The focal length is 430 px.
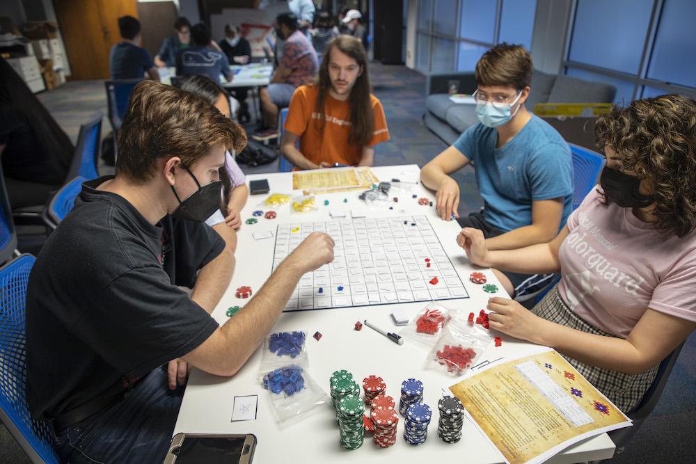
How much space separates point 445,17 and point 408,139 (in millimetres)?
3906

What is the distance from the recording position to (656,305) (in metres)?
1.05

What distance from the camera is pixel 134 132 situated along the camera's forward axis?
104 centimetres

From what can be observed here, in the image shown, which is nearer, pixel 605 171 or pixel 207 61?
pixel 605 171

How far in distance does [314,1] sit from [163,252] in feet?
44.1

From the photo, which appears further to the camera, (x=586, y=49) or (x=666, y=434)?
(x=586, y=49)

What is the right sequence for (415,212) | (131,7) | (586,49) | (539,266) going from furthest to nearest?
(131,7), (586,49), (415,212), (539,266)

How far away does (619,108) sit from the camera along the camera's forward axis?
1.23 m

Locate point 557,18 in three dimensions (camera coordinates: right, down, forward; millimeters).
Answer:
(2145, -2192, 4441)

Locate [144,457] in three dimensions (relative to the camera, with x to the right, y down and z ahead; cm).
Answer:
(-49, 54, 103)

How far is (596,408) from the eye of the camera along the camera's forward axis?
93cm

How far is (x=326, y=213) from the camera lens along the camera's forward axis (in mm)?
1832

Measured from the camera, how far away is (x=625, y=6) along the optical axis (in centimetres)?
368

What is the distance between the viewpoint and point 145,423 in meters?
1.10

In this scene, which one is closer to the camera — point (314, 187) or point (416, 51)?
point (314, 187)

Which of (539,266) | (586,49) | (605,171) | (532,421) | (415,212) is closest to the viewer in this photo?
(532,421)

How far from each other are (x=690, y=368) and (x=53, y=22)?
12.1 m

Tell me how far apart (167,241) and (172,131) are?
0.43m

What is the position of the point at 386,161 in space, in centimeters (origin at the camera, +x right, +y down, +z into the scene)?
(42, -76, 466)

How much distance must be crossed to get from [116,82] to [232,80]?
1.26 meters

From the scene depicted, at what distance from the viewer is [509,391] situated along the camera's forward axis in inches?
37.9

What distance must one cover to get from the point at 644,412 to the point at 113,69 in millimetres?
5838

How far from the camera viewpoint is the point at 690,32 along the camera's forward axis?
3.12 m
